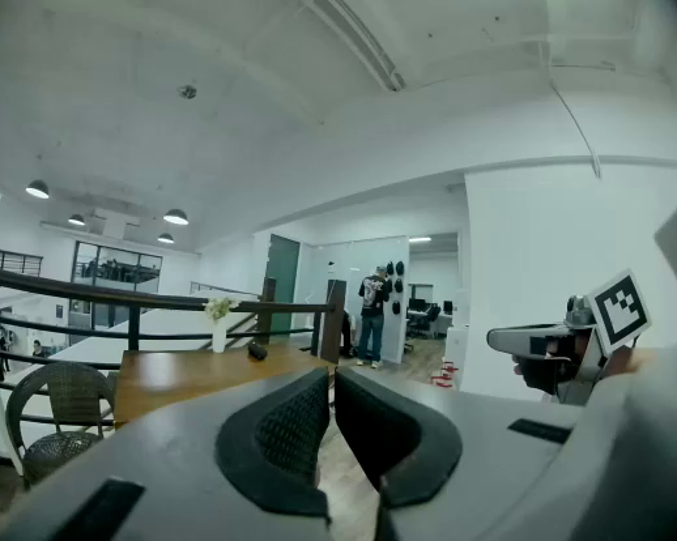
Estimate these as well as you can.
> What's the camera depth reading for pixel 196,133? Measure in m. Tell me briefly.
Somewhere near 2.42 m.
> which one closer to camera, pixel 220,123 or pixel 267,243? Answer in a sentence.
Pixel 220,123 sits closer.
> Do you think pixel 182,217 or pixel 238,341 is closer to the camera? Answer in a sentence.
That would be pixel 238,341.
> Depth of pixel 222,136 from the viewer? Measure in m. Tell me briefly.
2.60 m.
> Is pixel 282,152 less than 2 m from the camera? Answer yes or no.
No
